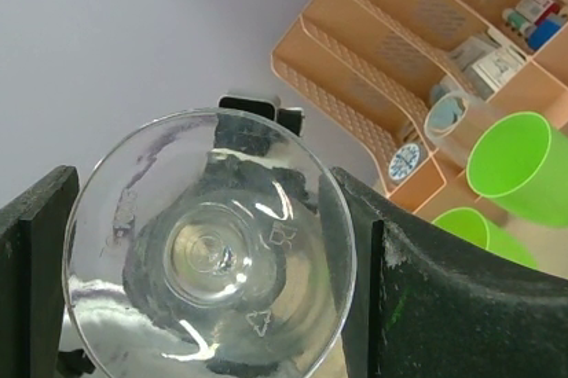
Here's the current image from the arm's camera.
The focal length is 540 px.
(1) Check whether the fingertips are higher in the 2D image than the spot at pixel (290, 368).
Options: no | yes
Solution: yes
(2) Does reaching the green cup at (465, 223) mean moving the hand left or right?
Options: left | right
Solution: right
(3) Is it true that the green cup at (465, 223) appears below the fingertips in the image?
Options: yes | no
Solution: yes
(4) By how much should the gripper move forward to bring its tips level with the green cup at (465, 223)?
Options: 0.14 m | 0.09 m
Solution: 0.14 m
